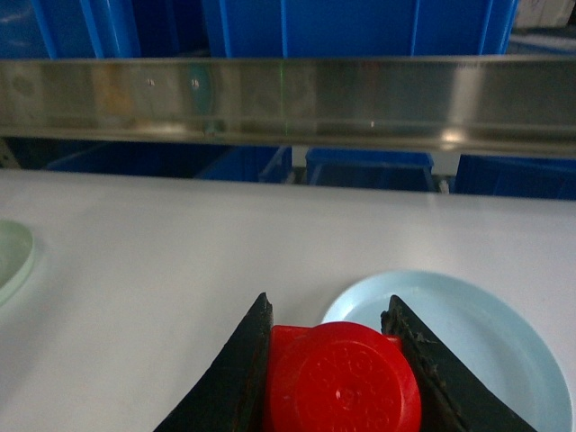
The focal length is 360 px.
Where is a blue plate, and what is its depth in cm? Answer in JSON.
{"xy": [486, 352], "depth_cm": 29.4}
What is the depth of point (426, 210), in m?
0.46
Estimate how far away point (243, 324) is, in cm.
8.0
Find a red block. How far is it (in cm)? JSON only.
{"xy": [342, 382], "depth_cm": 6.6}
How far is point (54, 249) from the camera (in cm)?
43.1
